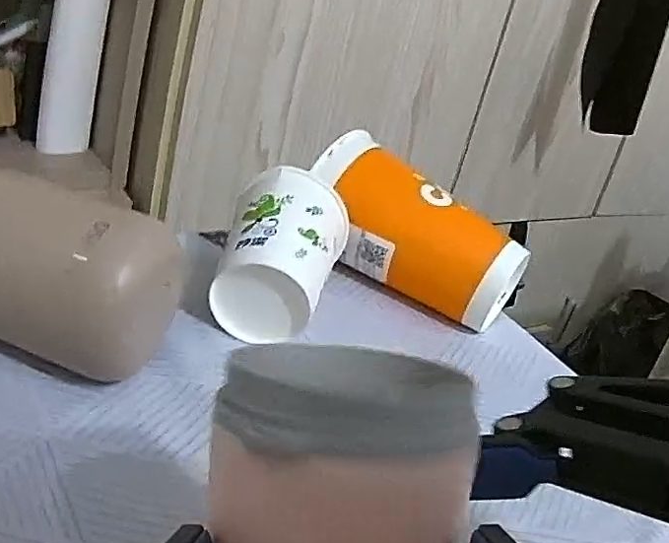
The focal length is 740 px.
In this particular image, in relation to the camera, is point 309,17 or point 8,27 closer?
point 309,17

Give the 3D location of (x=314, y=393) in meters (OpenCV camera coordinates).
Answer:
(-0.004, 0.024, 0.143)

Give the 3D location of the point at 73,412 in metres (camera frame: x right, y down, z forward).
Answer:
(-0.112, 0.058, 0.296)

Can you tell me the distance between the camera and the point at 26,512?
24.1 cm

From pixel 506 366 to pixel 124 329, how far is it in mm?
232

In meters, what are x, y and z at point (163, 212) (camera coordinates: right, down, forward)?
(-0.169, -0.061, 0.717)

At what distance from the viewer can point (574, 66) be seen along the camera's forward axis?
92.6cm

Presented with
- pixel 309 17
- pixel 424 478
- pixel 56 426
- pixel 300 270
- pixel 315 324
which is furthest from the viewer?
pixel 309 17

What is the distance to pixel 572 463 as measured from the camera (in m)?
0.182

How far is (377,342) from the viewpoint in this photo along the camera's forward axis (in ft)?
1.342

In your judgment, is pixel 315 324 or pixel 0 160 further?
pixel 0 160

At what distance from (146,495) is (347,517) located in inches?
6.24

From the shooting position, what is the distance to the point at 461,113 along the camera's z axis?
860 millimetres

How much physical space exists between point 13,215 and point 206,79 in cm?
40.3

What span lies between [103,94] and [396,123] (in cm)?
32.0

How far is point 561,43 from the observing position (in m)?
0.887

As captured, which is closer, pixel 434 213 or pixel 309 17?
pixel 434 213

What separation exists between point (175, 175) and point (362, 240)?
1.032ft

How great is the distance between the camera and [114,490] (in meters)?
0.264

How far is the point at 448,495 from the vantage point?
0.459 ft

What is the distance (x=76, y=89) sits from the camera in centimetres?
71.7

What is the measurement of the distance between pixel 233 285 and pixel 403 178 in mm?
142

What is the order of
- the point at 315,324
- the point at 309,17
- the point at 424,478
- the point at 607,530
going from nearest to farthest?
the point at 424,478 → the point at 607,530 → the point at 315,324 → the point at 309,17
